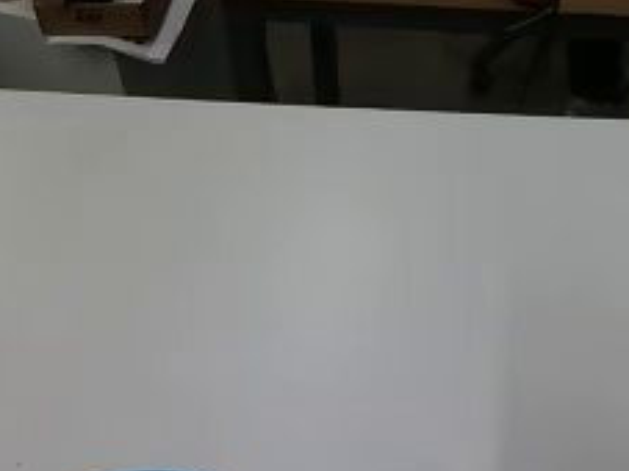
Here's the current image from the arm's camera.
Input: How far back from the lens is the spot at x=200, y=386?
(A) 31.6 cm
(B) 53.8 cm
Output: (B) 53.8 cm
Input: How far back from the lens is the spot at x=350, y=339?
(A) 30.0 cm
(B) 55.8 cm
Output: (B) 55.8 cm
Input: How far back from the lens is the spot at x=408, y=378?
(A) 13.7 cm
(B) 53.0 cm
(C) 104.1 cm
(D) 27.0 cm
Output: (B) 53.0 cm
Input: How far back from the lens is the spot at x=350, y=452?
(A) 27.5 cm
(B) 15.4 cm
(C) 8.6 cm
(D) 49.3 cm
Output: (D) 49.3 cm
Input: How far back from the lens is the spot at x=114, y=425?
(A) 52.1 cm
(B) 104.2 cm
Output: (A) 52.1 cm
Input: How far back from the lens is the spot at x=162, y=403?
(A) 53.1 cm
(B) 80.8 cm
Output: (A) 53.1 cm
